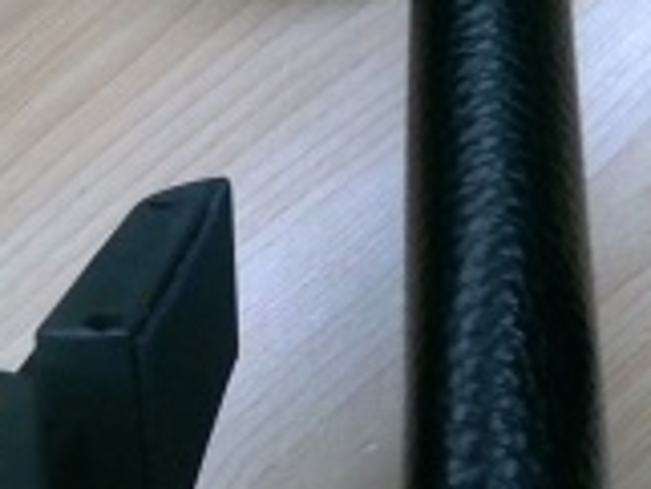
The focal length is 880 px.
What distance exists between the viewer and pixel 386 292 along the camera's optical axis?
0.640 ft

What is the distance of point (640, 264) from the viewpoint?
186 mm

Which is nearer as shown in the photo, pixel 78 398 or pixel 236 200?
pixel 78 398

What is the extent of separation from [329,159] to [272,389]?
56 mm

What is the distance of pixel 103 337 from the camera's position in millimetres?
74

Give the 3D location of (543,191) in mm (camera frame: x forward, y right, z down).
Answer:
(101, 26, -6)

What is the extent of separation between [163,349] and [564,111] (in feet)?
0.21

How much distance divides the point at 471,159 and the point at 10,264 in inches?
5.76

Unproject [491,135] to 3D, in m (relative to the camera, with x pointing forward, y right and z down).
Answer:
(0.107, 0.021, -0.014)

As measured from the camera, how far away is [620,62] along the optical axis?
205 millimetres

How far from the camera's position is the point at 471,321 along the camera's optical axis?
0.09 metres

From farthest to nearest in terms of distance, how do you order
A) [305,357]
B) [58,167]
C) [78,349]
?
[58,167] → [305,357] → [78,349]

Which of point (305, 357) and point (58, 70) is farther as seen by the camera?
point (58, 70)

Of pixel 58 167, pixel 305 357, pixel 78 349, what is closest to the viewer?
pixel 78 349

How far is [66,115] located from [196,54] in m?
0.04

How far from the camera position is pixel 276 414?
7.47 inches

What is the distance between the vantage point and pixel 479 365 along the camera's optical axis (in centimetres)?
8.9

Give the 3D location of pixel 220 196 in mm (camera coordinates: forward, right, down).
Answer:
(103, -12, -6)

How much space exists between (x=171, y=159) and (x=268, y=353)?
0.187 feet

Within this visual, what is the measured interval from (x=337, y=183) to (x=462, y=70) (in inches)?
3.63

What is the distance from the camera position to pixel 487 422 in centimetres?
8.7

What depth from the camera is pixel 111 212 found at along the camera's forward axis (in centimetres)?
21.7
